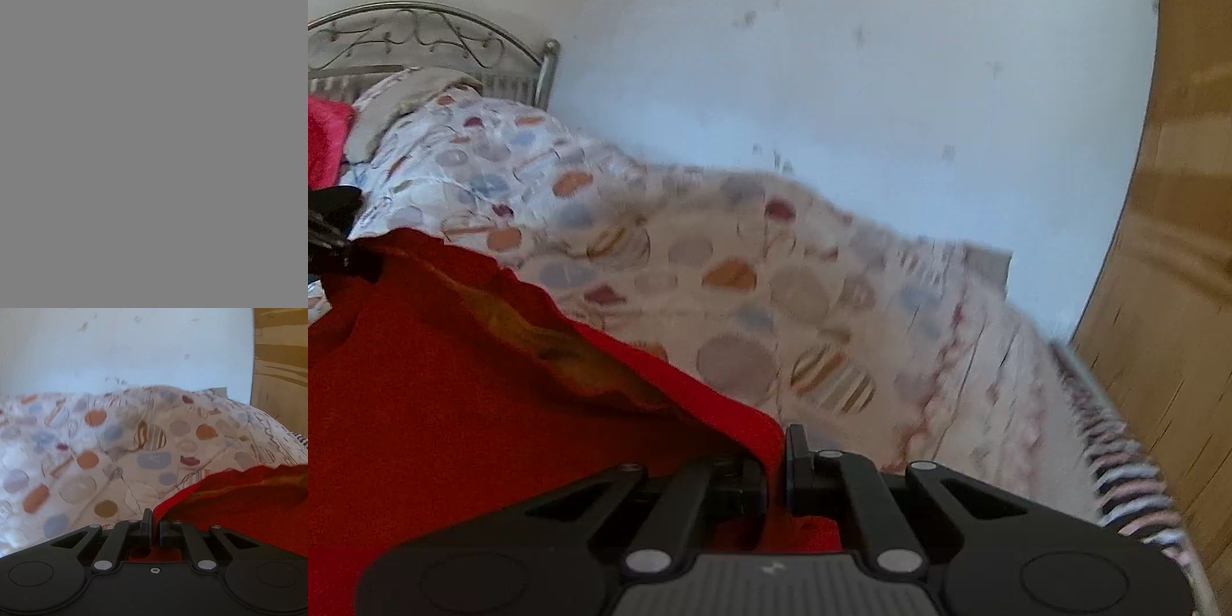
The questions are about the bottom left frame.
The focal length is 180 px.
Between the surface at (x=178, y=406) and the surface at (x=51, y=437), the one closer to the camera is the surface at (x=51, y=437).
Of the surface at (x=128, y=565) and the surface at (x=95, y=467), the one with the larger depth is the surface at (x=95, y=467).
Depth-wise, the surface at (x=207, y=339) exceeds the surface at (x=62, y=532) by 880 millimeters.
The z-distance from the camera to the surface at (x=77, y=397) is 494 millimeters.
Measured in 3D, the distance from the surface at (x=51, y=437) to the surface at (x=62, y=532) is 280 millimeters.
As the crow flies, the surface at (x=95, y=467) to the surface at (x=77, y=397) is 282 millimeters.
